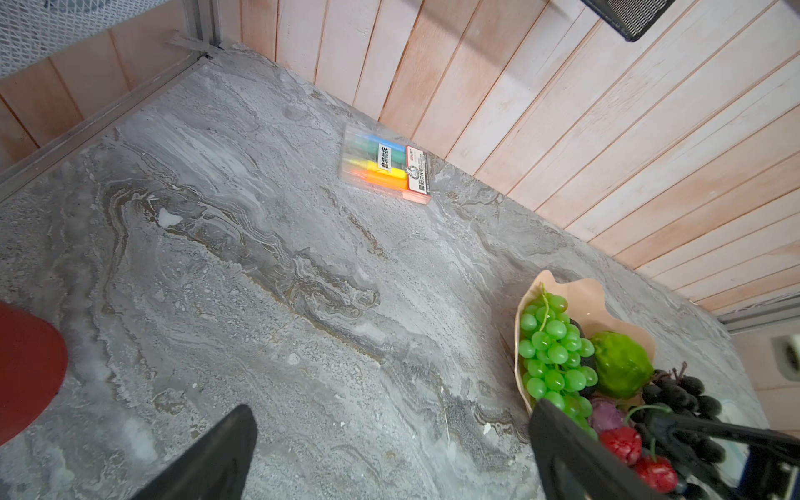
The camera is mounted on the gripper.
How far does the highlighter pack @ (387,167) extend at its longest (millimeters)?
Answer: around 132 mm
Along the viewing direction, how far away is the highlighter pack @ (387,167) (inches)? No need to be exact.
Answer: around 16 in
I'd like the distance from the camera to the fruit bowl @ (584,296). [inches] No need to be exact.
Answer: around 15 in
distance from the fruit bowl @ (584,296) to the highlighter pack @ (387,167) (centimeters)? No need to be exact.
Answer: around 31 cm
